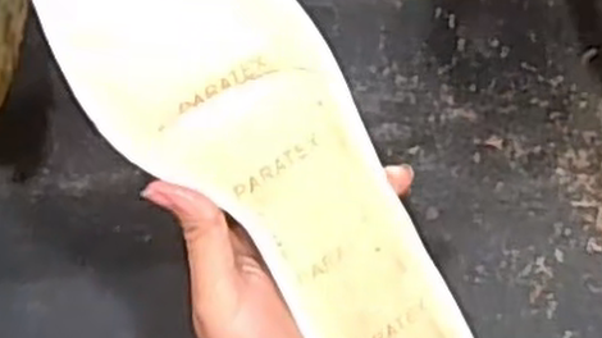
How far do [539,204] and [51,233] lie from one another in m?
0.264

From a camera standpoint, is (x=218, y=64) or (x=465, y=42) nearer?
(x=218, y=64)

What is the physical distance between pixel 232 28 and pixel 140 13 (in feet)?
0.117

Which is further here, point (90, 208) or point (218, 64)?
point (90, 208)

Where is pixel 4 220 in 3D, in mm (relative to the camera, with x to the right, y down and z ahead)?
(-164, 28, 547)

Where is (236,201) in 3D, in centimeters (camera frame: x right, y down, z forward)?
(-2.5, 1.2, 37.3)

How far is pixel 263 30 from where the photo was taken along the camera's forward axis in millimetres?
375

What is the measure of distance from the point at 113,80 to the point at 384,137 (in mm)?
212

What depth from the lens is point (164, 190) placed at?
367 mm

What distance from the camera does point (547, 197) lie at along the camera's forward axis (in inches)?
19.49

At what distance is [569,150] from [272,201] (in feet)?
0.692

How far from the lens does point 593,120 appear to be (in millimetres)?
515

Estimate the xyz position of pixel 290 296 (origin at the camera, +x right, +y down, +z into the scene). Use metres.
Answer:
(-0.004, 0.050, 0.380)

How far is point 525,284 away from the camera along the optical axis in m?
0.469

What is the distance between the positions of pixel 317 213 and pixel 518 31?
0.698ft

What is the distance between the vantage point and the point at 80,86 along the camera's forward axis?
359 millimetres

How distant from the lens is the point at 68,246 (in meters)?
0.520

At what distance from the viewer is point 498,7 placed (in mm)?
528

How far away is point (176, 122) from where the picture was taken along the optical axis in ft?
1.205

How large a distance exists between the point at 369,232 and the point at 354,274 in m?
0.018
